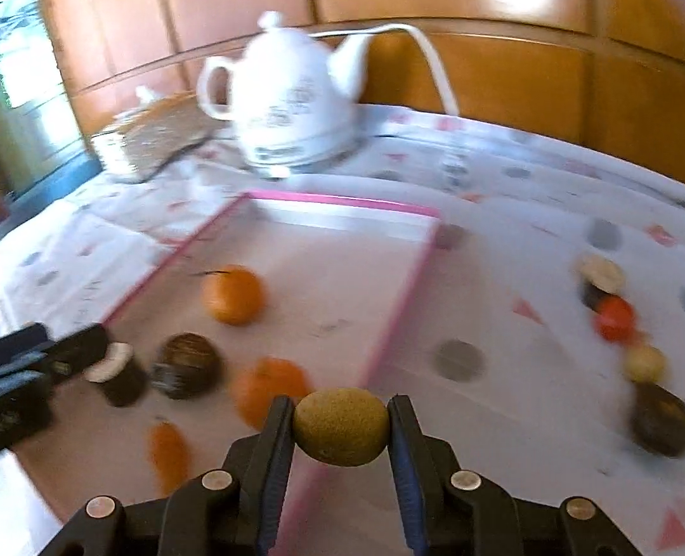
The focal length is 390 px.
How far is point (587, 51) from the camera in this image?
315 mm

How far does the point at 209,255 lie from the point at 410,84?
0.35 metres

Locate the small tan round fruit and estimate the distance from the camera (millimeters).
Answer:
(340, 426), 103 millimeters

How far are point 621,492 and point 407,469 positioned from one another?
0.15m

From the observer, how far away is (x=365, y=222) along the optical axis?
31.8cm

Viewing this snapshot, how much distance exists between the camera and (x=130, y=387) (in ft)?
0.69

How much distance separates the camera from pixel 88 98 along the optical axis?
1.05 meters

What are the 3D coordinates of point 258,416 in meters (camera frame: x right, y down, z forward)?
(-0.040, 0.065, 0.174)

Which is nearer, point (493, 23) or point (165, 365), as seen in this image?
point (165, 365)

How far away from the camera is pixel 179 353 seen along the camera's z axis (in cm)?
21.2

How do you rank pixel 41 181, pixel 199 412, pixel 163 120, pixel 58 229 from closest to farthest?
pixel 199 412
pixel 58 229
pixel 163 120
pixel 41 181

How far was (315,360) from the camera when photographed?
227mm

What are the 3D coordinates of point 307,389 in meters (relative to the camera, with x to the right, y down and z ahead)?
(-0.017, 0.054, 0.183)

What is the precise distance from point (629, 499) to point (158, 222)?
0.49m

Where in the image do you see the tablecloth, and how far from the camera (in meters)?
(538,429), 0.175 meters

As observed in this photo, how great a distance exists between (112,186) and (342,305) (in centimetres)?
53.1

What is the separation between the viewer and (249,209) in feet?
1.19

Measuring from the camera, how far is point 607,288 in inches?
8.65

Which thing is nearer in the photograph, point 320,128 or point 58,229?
point 320,128
